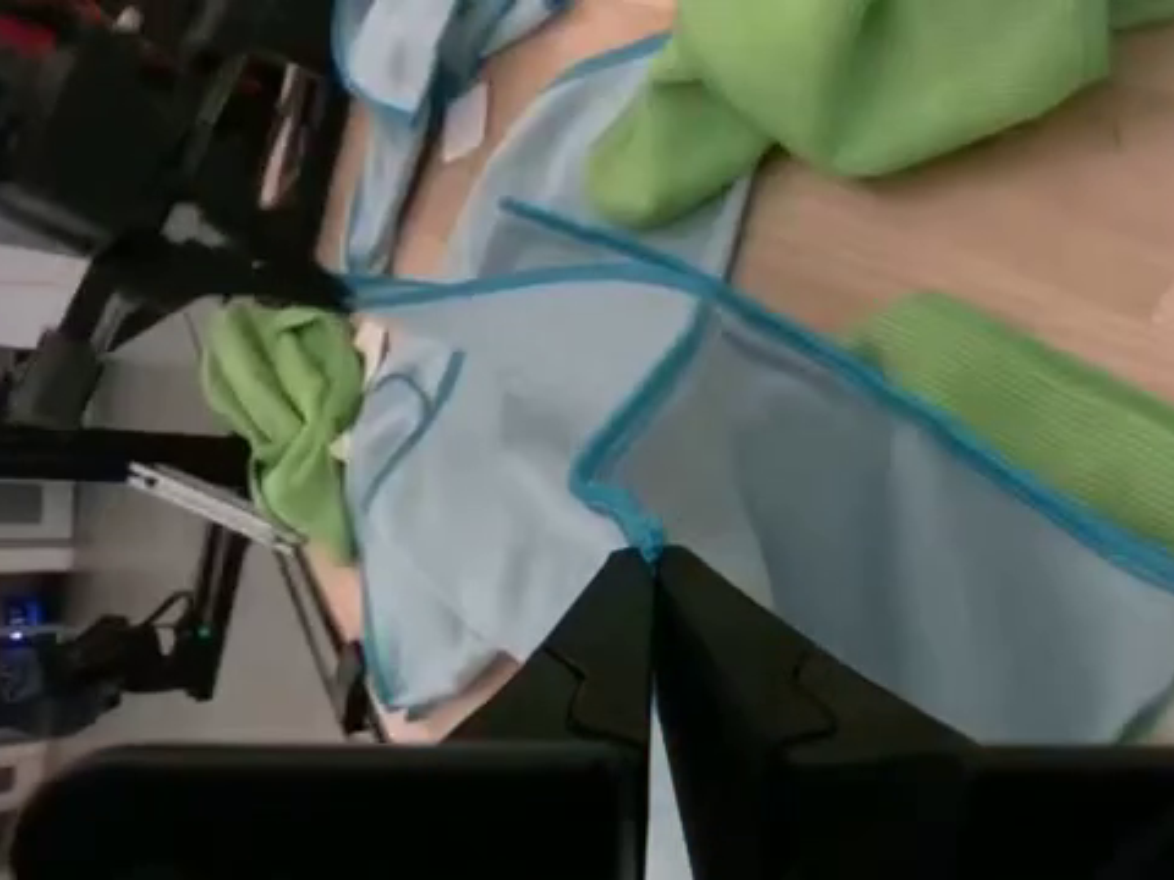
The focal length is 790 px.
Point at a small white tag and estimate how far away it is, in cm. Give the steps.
Position in the image: (470, 108)
Endpoints: (461, 156), (468, 91)
Size in the image = √((468 - 461)² + (156 - 91)²) = 65 px
True size ≈ 3.6 cm
Depth = focal length × true size / size in the image = 790 × 3.6 / 65 = 43.8 cm
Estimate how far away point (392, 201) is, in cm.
49.2
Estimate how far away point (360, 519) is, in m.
0.51
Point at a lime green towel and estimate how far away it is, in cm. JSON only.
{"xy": [871, 84], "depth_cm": 21.2}
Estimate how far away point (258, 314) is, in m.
0.63
